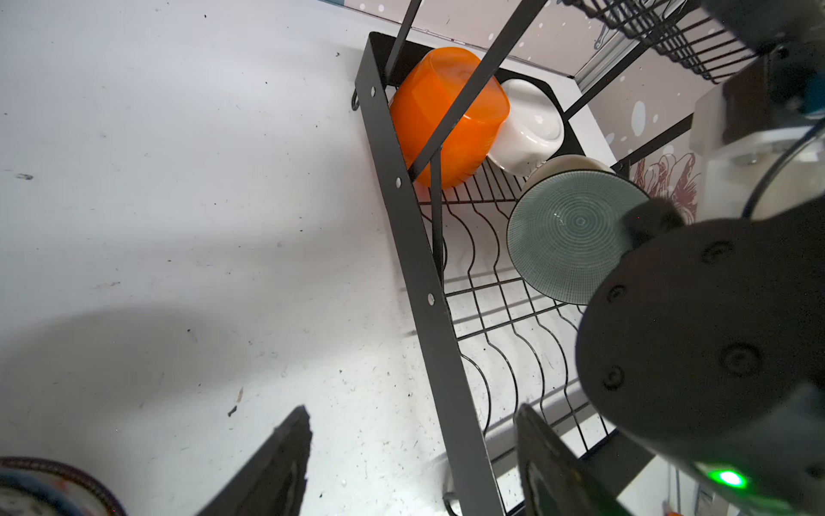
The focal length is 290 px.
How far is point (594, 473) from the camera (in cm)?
24.3
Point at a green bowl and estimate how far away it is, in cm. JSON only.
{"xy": [567, 232], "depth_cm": 25.7}
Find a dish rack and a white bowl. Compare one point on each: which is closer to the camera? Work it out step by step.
Dish rack: pixel (424, 276), depth: about 22.2 cm
White bowl: pixel (531, 125), depth: about 33.5 cm
Compare the depths: 22.2 < 33.5
Closer to the camera: dish rack
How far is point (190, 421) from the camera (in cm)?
17.9
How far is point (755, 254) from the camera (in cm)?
6.9
